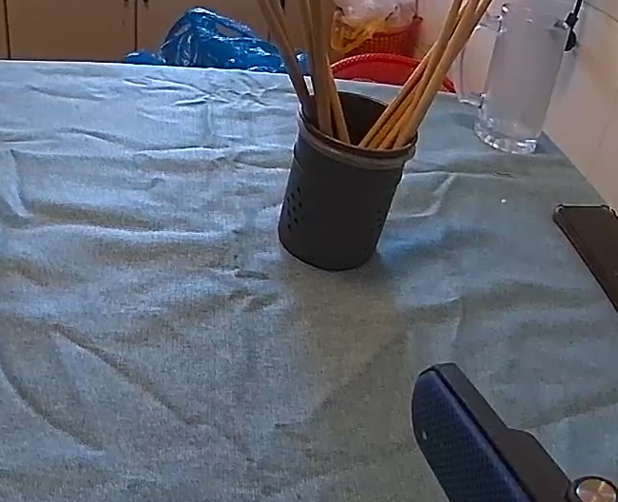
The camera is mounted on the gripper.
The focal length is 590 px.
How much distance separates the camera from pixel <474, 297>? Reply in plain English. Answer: Depth: 42.1cm.
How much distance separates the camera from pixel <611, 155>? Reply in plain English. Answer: Depth: 73.3cm.
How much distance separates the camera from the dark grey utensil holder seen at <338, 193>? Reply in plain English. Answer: Depth: 37.7cm.
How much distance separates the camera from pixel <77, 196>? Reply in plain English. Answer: Depth: 42.6cm.
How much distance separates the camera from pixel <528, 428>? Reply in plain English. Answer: Depth: 33.1cm.
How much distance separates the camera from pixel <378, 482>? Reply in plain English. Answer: Depth: 28.8cm.
